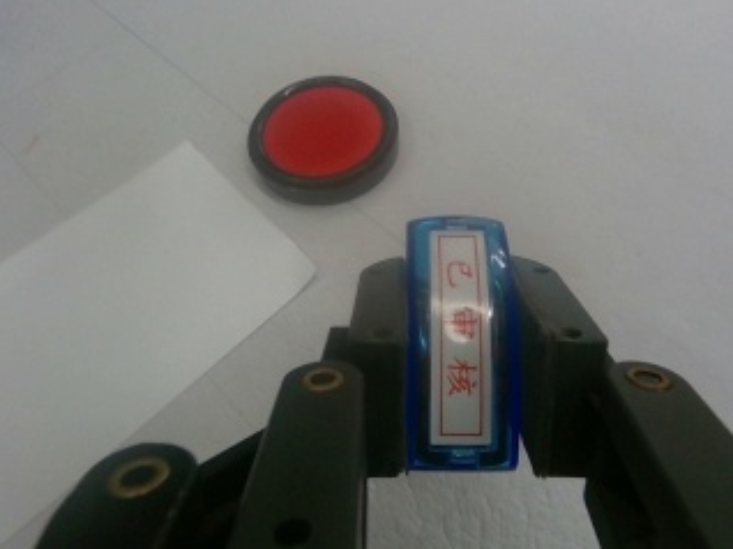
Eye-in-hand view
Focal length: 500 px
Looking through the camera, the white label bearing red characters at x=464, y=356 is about 8.9 centimeters away.
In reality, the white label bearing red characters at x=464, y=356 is 1.0 centimeters wide.
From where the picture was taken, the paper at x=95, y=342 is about 20.0 centimeters away.
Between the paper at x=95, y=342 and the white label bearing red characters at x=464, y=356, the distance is 17.6 centimeters.
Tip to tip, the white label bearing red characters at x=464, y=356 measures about 4.0 centimeters.
